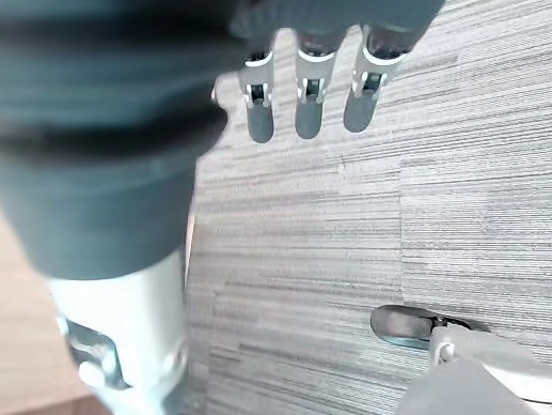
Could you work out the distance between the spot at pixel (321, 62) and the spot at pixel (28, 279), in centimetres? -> roughly 60.2 cm
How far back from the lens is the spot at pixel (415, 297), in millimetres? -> roughly 613 mm
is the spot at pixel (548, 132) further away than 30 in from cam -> no
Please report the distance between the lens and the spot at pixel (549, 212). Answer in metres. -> roughly 0.564 m
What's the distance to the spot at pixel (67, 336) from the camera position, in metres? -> roughly 0.078 m
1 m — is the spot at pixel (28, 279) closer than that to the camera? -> yes
